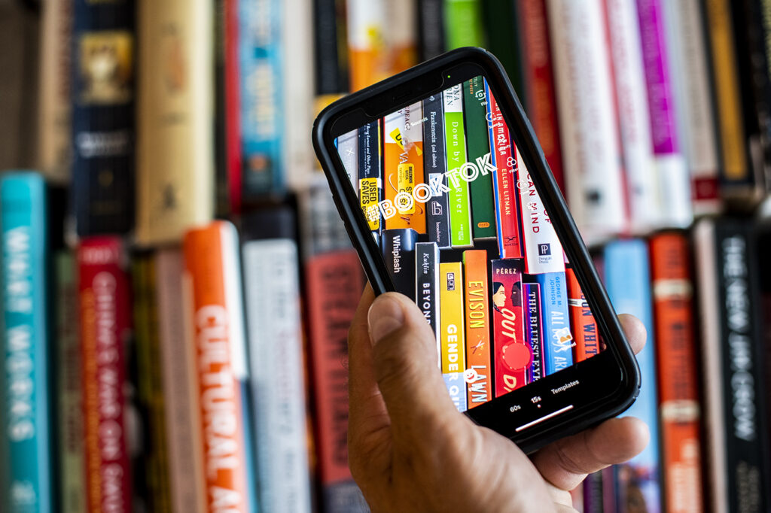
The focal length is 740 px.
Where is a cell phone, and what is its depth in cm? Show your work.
Pixel: (479, 245)
Edge pixels: (384, 82), (581, 426)
Size in the image = √((581 - 384)² + (426 - 82)²) = 396 px
Physical size ≈ 15.5 cm
Distance = focal length × physical size / size in the image = 740 × 15.5 / 396 = 29.0 cm
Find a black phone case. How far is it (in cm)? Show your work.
Pixel: (547, 192)
Edge pixels: (387, 81), (609, 417)
Size in the image = √((609 - 387)² + (417 - 81)²) = 403 px
Physical size ≈ 15.6 cm
Distance = focal length × physical size / size in the image = 740 × 15.6 / 403 = 28.6 cm
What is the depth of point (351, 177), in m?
0.29
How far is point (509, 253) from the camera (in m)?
0.29
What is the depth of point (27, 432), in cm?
36.7
